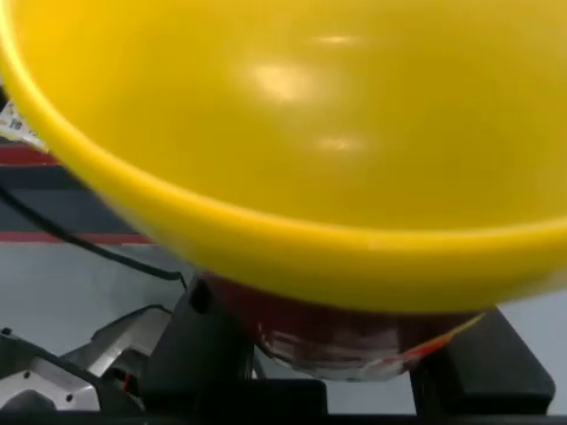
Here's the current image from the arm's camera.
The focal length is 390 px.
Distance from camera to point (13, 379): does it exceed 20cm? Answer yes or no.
yes
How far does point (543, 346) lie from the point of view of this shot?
about 100.0cm
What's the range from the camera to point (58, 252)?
about 116.1cm
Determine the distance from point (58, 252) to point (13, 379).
about 82.0cm
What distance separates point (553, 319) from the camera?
about 101.4cm
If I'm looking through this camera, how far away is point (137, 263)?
about 112.4cm
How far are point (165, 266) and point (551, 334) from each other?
about 106.0cm
